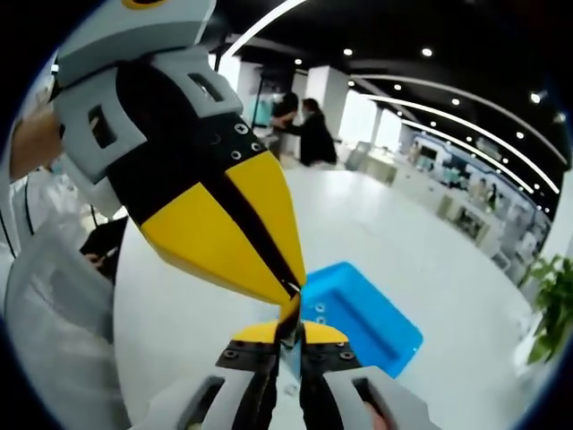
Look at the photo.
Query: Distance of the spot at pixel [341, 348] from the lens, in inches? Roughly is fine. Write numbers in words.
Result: three inches
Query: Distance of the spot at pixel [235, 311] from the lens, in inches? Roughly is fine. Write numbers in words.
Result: nine inches
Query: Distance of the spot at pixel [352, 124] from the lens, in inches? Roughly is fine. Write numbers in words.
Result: one hundred sixty-two inches
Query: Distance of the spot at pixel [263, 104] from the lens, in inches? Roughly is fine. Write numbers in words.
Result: sixty-one inches
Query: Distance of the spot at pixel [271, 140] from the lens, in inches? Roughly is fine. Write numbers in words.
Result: eighty-five inches
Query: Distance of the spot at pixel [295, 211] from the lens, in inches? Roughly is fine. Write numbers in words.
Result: twenty inches
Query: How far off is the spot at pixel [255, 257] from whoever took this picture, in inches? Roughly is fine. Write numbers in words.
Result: two inches
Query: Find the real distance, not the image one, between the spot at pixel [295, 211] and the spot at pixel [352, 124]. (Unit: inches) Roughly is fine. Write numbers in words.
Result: one hundred eighty-five inches
